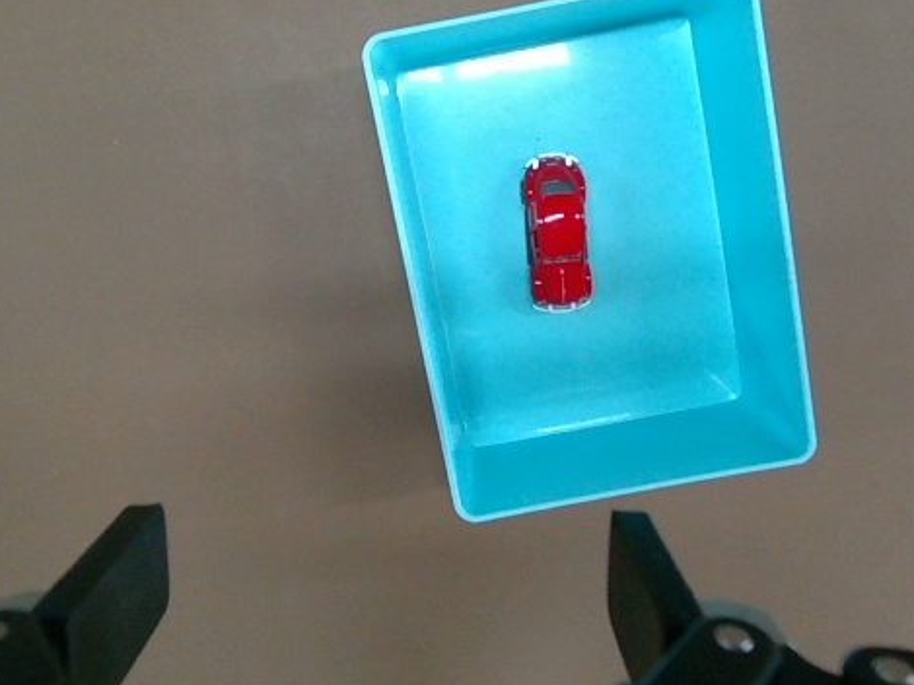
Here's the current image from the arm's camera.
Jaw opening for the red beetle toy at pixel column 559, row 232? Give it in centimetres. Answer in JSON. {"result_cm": 4.1}
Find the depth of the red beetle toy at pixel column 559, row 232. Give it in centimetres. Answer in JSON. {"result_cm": 53.0}
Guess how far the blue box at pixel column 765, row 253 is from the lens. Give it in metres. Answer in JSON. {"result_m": 0.500}
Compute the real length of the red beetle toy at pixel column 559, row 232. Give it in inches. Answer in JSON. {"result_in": 4.4}
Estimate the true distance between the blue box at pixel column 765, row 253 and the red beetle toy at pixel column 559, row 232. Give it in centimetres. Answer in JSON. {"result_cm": 13.7}
